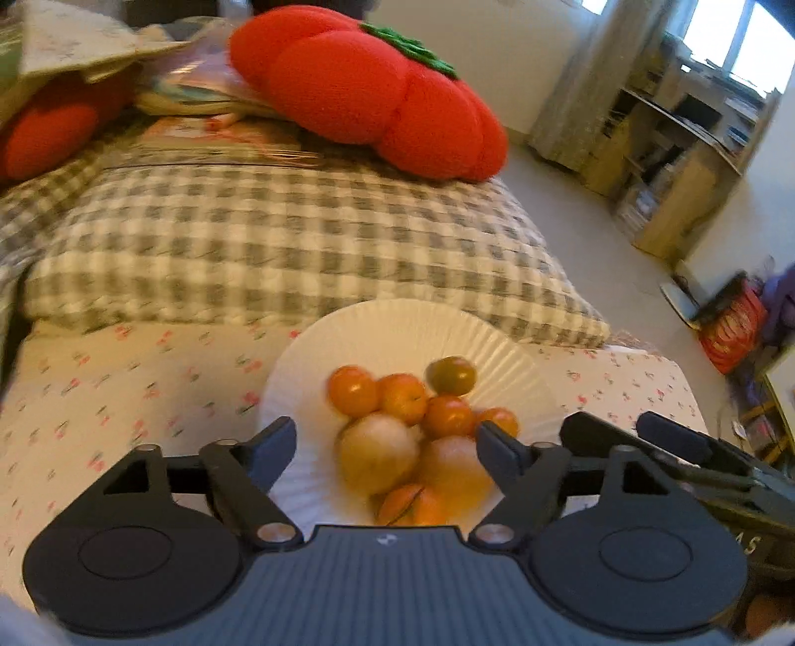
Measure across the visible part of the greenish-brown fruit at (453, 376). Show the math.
True span ≈ 3.7 cm
Edge pixels: (426, 376), (477, 376)
Span in the image = 477 - 426 = 51 px
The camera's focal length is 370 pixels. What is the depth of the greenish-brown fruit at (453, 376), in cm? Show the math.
Distance from the camera = focal length · true span / span in the image = 370 · 3.7 / 51 = 26.8 cm
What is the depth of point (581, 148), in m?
1.747
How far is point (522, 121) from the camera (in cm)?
188.1
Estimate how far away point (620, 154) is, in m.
1.672
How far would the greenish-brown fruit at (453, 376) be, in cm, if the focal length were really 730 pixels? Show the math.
Distance from the camera = focal length · true span / span in the image = 730 · 3.7 / 51 = 53.0 cm
